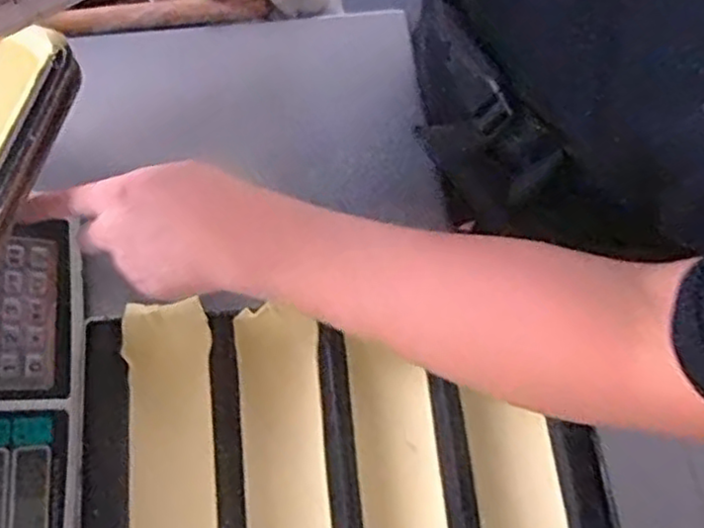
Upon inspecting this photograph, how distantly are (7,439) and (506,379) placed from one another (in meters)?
0.367

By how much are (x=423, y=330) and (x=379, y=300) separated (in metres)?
0.030

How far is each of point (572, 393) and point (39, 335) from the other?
0.397 metres

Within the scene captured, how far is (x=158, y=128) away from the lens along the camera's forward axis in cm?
84.8

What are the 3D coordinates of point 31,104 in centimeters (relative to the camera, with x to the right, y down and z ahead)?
(-23.1, -11.5, 46.8)

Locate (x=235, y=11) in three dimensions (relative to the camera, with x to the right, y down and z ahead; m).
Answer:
(-0.117, -0.255, 0.673)

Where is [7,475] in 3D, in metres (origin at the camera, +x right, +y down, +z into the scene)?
(-0.255, 0.155, 0.504)

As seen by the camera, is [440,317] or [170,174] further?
[170,174]

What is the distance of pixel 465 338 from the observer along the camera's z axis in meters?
0.384

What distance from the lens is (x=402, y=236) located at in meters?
0.417

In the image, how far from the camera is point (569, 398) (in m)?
0.361

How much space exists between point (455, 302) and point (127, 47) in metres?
0.599

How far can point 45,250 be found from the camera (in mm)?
556

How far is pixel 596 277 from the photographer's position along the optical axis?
0.371m

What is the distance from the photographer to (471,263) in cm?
40.2

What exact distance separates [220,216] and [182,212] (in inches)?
0.96

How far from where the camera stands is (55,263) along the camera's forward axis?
1.829 ft

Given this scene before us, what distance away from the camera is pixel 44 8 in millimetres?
395

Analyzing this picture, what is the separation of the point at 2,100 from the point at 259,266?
0.791 ft
